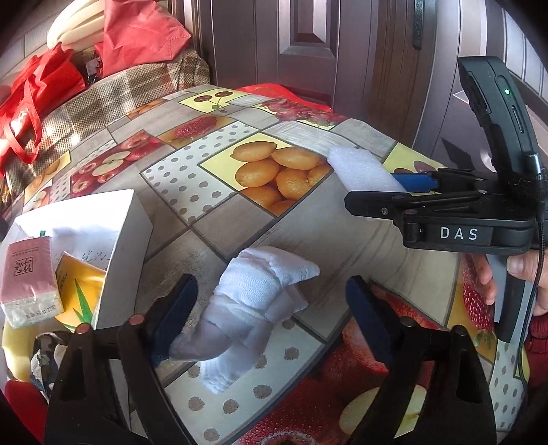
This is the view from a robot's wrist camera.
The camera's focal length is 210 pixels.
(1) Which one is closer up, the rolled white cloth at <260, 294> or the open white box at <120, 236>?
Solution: the rolled white cloth
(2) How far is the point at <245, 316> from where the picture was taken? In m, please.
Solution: 0.084 m
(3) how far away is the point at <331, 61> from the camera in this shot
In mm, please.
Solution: 450 mm
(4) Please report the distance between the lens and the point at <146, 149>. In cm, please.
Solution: 25.5 cm
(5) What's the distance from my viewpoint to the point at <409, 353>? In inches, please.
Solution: 1.9 in
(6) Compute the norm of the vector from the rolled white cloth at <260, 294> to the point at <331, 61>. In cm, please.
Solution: 64.1 cm
